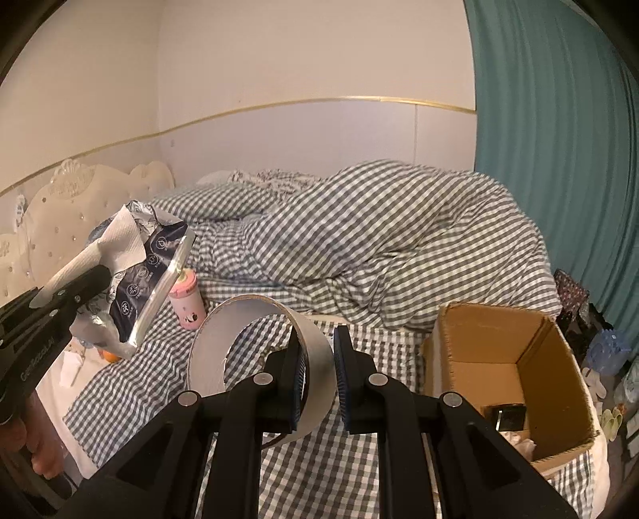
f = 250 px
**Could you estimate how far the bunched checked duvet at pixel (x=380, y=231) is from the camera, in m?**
0.461 metres from the camera.

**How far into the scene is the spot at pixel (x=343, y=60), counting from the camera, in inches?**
I'd estimate 36.3 inches.

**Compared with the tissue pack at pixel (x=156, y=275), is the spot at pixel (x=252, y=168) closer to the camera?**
no

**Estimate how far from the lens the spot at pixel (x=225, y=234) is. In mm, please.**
That's 588 millimetres.

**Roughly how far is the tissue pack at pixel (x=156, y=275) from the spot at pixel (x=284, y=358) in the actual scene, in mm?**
roughly 123 millimetres

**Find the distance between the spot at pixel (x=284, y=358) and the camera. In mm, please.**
93 millimetres from the camera.

